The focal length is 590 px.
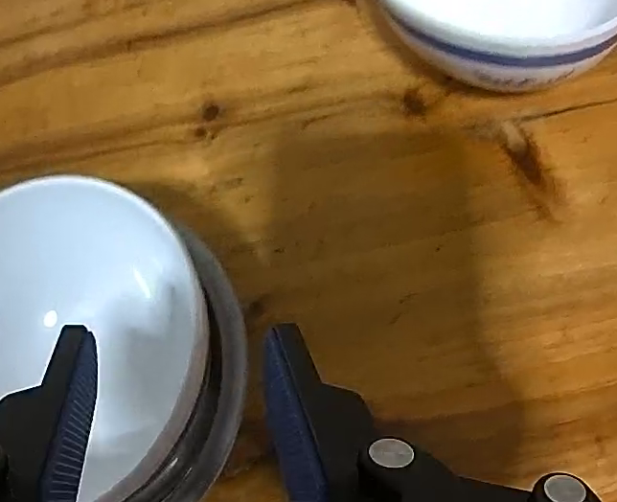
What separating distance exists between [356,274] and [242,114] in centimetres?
9.1

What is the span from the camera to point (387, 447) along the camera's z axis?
85 mm

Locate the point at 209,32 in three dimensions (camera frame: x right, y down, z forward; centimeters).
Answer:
(-4.8, -11.0, 28.0)

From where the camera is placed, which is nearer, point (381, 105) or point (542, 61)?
point (542, 61)

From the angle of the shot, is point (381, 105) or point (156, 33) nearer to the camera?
point (381, 105)

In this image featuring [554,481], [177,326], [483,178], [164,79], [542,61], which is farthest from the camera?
[164,79]

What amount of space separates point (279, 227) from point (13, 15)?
250 mm

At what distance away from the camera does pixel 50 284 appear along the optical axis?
16.6 cm

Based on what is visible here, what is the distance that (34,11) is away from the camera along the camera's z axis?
324mm

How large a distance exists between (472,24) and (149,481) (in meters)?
0.206

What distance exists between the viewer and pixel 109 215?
0.160 m

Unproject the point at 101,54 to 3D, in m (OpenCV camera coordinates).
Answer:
(-0.109, -0.106, 0.289)

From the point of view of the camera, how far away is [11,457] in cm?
7.4

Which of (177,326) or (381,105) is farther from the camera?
(381,105)

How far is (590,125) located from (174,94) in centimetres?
18.7

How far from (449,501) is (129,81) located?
0.257 m

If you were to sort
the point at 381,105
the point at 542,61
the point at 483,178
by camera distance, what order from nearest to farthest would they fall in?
the point at 542,61
the point at 483,178
the point at 381,105

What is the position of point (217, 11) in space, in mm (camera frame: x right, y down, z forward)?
(-45, -124, 286)

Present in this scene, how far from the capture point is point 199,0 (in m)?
0.294

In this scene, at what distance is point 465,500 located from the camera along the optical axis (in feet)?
0.245

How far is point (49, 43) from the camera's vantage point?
303 millimetres

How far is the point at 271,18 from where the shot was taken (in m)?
0.277

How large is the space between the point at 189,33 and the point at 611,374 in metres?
0.248
